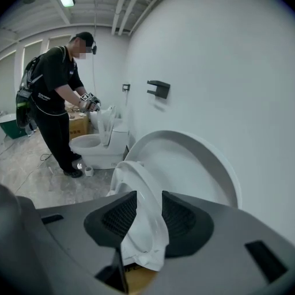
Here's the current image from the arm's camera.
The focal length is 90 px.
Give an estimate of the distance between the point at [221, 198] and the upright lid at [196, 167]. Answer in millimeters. ~64 mm
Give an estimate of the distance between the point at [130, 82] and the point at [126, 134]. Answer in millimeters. ~980 mm
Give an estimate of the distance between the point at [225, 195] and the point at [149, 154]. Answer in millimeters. ~195 mm
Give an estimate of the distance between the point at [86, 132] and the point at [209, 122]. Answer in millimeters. ~1871 mm
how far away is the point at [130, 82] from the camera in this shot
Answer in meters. That's 1.22 m.
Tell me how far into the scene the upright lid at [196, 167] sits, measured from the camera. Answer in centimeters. Somewhere near 14 cm.
